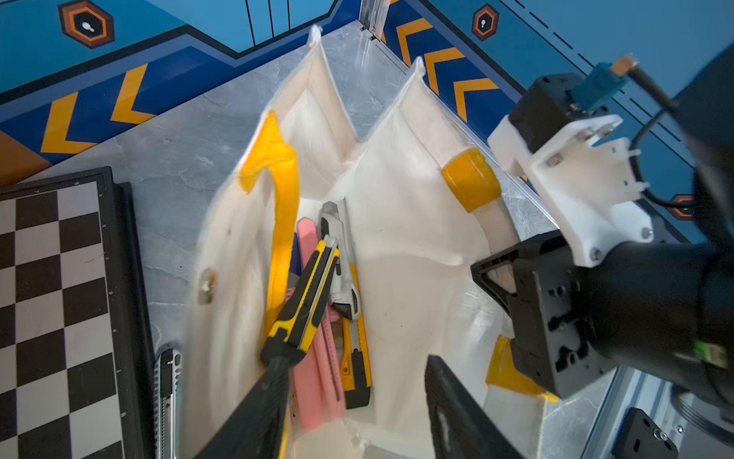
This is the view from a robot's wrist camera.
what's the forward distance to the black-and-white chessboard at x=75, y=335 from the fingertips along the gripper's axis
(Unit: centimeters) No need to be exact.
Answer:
11 cm.
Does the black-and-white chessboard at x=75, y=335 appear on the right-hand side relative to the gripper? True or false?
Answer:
False.
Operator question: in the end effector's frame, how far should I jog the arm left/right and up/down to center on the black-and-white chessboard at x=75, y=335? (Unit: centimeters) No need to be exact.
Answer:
Left 27 cm, down 11 cm.
